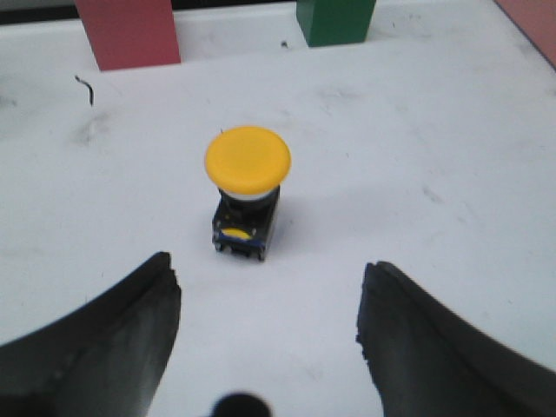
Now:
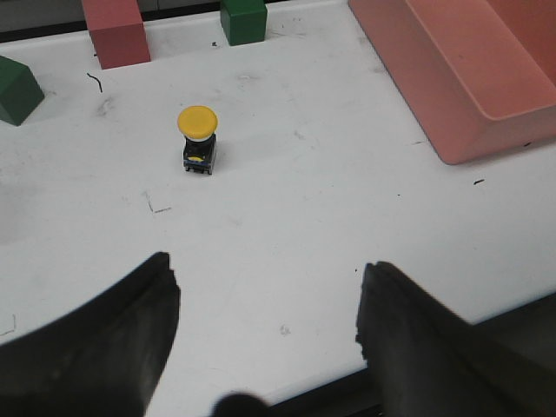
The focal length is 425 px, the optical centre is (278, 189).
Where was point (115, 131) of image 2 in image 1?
[98, 170]
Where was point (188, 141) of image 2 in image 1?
[226, 198]
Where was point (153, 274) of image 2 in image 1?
on the gripper
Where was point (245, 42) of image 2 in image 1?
[334, 43]
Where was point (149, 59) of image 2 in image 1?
[179, 61]
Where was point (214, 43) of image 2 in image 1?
[284, 44]
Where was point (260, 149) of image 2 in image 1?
[361, 220]
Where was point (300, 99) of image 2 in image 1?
[430, 133]
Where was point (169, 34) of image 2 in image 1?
[215, 28]
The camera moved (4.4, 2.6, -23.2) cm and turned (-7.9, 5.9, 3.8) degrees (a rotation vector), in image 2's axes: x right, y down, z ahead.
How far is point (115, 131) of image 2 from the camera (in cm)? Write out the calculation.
In image 1: (98, 170)
Lens distortion: small
With the camera's turn undone = (98, 170) rotated by (7.9, -5.9, -3.8) degrees = (38, 122)
Shift in x = 38 - 115 = -77 px
Pixels from centre = 38 - 278 = -240 px
Depth = (focal length * move right - pixels from centre * move ahead) / shift = (425 * 4.4 - (-240) * (-23.2)) / (-77) = (1870 - 5568) / (-77) = -3698 / (-77) = 48.0 cm
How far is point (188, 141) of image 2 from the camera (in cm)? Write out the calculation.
In image 1: (226, 198)
Lens distortion: small
With the camera's turn undone = (226, 198) rotated by (7.9, -5.9, -3.8) degrees = (179, 144)
Shift in x = 179 - 188 = -9 px, too small to triangulate
Depth ~ 41.8 cm
